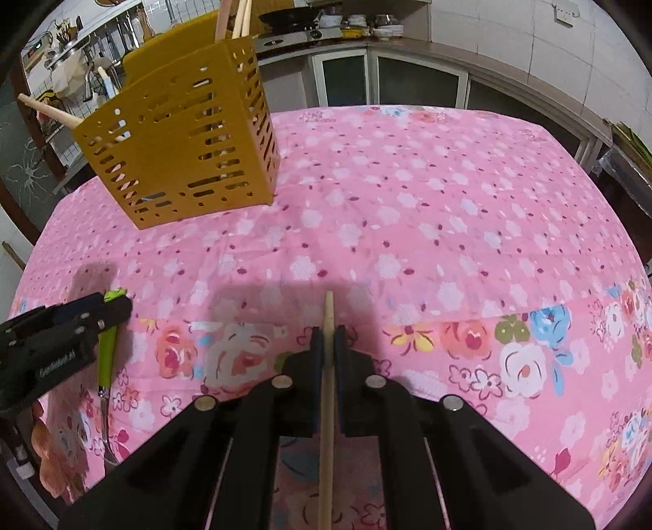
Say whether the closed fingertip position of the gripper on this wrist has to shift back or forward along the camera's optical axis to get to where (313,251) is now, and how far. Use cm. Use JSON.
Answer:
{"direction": "forward", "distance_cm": 2.9}

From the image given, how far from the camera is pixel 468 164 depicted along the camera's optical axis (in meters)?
0.199

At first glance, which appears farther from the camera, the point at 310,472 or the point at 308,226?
the point at 308,226

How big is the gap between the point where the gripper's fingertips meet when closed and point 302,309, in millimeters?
22

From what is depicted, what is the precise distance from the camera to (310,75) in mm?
873

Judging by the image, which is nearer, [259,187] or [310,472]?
[310,472]

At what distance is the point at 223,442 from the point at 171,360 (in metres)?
0.090

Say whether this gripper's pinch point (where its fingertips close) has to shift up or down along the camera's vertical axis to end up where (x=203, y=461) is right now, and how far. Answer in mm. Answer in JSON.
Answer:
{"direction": "down", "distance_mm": 17}

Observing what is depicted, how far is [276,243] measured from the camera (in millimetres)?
166

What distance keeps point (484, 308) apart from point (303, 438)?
0.396 feet

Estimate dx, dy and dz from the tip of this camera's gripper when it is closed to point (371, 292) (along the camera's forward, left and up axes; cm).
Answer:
(0.9, -2.4, 2.3)

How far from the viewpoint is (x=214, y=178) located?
0.168 meters

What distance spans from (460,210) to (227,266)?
6.79 inches

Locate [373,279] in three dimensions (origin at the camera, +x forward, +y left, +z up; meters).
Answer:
(0.143, -0.027, -0.007)

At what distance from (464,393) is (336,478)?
7.5 cm

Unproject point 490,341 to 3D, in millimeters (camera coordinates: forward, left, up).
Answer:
(113, -90, -40)

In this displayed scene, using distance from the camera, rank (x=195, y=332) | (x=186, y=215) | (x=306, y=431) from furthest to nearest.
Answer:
(x=186, y=215) → (x=195, y=332) → (x=306, y=431)

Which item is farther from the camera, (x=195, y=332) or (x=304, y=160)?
(x=304, y=160)

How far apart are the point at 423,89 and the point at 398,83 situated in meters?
0.152

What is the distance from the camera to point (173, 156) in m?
0.146

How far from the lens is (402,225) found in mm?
162

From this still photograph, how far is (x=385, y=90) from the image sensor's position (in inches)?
39.19

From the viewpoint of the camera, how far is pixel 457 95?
2.234 feet

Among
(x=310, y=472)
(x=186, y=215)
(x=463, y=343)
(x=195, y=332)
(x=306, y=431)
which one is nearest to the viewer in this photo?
(x=306, y=431)

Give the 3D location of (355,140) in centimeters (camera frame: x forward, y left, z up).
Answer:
(23.1, -3.0, 13.0)

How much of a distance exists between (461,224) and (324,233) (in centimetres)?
9.8

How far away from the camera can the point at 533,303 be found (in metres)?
0.120
